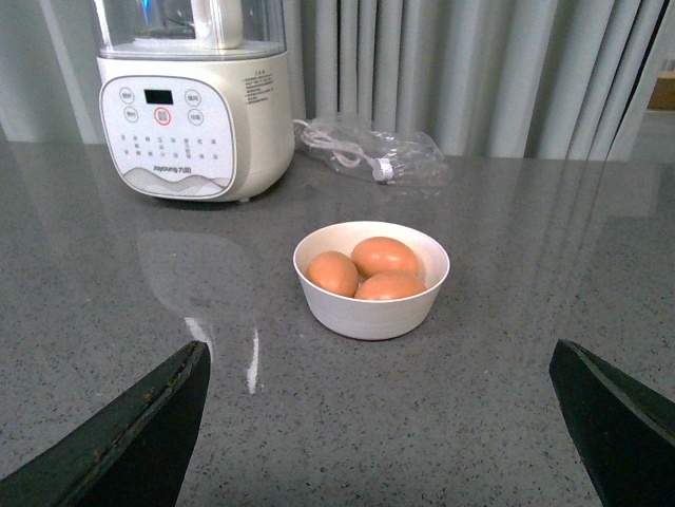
What is the Euclidean distance between the white bowl at (371, 311) and pixel (362, 470)? I need it in mm. Digits only. Answer: 97
What is the Euclidean distance between pixel (275, 194) and pixel (514, 53)? I need it in mm. Digits only. Answer: 429
What is the Euclidean distance between pixel (299, 288) and pixel (514, 442)? I need it in mm. Digits only. Answer: 204
What is the Euclidean distance between pixel (364, 444) and pixel (250, 407)? I need it in mm. Digits only. Answer: 73
Say which is more distant from the camera: pixel (275, 194) or the white bowl at (371, 311). Answer: pixel (275, 194)
Which of these two is further from the camera: pixel (250, 407), pixel (514, 53)? Answer: pixel (514, 53)
Determine whether pixel (299, 288) is positioned farther from the camera than pixel (514, 442). Answer: Yes
